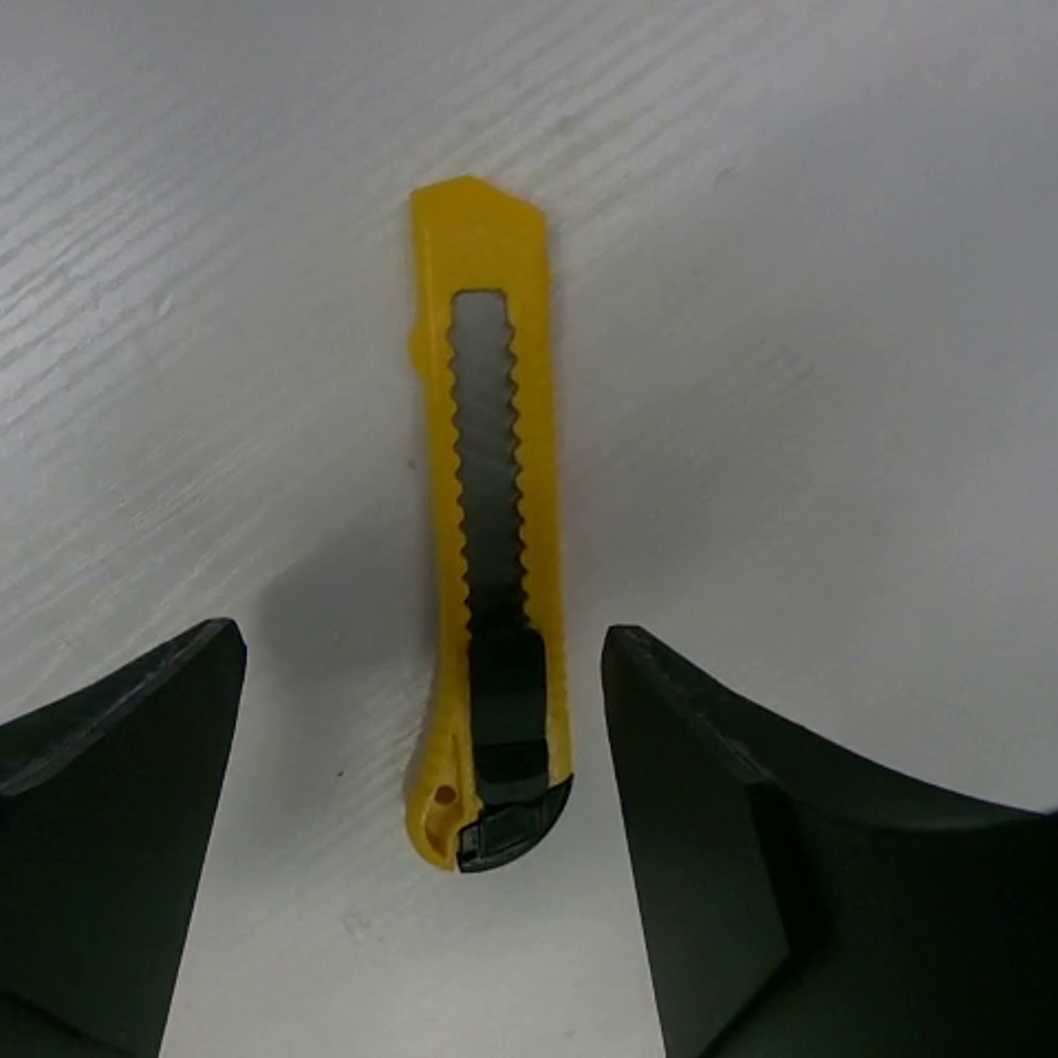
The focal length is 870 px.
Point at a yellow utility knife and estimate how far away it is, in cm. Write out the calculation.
Pixel: (492, 781)
Edge pixels: (489, 867), (494, 188)
Apparent size = sqrt((494 - 489)**2 + (867 - 188)**2) = 679 px
Physical size ~ 12.5 cm
Distance from the camera = focal length * physical size / apparent size = 870 * 12.5 / 679 = 16.0 cm
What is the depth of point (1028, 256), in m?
0.161
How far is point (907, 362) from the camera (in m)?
0.163
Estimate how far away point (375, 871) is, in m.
0.177
